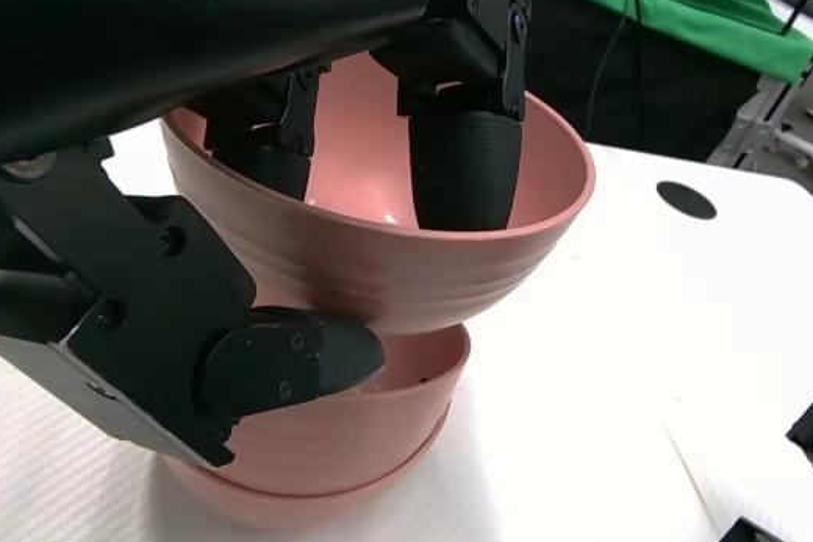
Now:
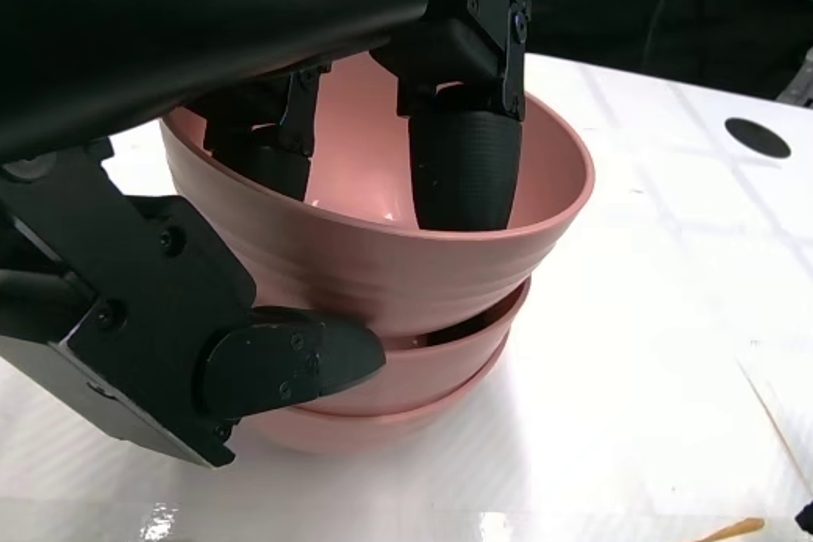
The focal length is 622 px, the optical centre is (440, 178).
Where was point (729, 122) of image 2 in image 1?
[660, 185]
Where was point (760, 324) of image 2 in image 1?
[684, 382]
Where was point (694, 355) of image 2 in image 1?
[623, 416]
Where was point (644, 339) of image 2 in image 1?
[577, 402]
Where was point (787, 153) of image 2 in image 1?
[713, 215]
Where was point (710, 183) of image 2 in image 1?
[642, 246]
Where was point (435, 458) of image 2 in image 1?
[380, 527]
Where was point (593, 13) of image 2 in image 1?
[538, 76]
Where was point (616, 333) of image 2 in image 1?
[551, 397]
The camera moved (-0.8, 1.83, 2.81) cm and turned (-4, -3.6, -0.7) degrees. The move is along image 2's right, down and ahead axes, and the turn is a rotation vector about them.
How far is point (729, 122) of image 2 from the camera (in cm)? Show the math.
Same point in image 1: (660, 185)
Lens distortion: small
Corrected for the turn = (660, 185) rotated by (4, 3.6, 0.7) degrees = (706, 144)
Shift in x = 706 − 729 = -23 px
Pixels from centre = 706 − 440 = 266 px
Depth = (focal length × move right − pixels from centre × move ahead) ÷ shift = (622 × (-0.8) − 266 × 2.81) ÷ (-23) = (-497.6 − 747.46) ÷ (-23) = -1245.06 ÷ (-23) = 54.1 cm
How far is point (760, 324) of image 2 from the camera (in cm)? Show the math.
Same point in image 1: (684, 382)
Lens distortion: small
Corrected for the turn = (684, 382) rotated by (4, 3.6, 0.7) degrees = (722, 343)
Shift in x = 722 − 760 = -38 px
Pixels from centre = 722 − 440 = 282 px
Depth = (focal length × move right − pixels from centre × move ahead) ÷ shift = (622 × (-0.8) − 282 × 2.81) ÷ (-38) = (-497.6 − 792.42) ÷ (-38) = -1290.02 ÷ (-38) = 33.9 cm
